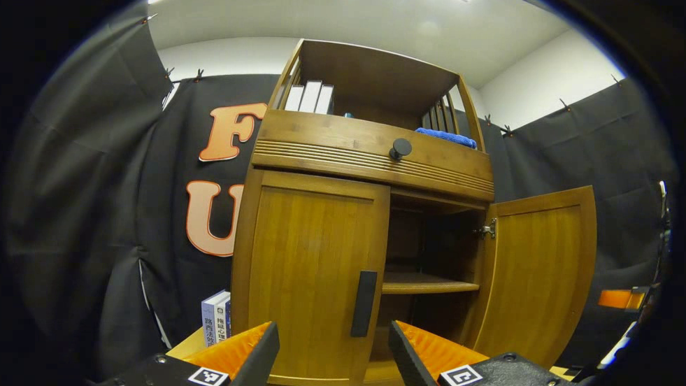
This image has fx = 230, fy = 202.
<question>At what distance from the camera does the point at [478, 301] appear? Answer in mm. No need to be exact. Spell it out.</question>
<answer>three hundred ninety-six millimetres</answer>
<question>What's the distance between the point at [526, 184] and the blue cloth at [447, 137]? Answer in mm. No need to be exact. Spell it out.</question>
<answer>seven hundred eighty-five millimetres</answer>
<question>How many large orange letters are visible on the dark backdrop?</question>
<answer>Two letters.</answer>
<question>Guess how far the point at [276, 80] is from the lens. Answer in mm. No need to be exact. Spell it out.</question>
<answer>eight hundred ninety-seven millimetres</answer>
<question>Which of the inner shelf at [428, 284] and the blue cloth at [447, 137] is at the front, depth-wise?</question>
<answer>the inner shelf</answer>
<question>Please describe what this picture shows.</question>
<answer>A wooden cabinet with one door open stands before black drapes bearing orange letters, with white book-like objects and a blue cloth on its upper shelf and two orange-and-black gripper fingers in the foreground.</answer>
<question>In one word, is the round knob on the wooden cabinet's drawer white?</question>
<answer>Black.</answer>
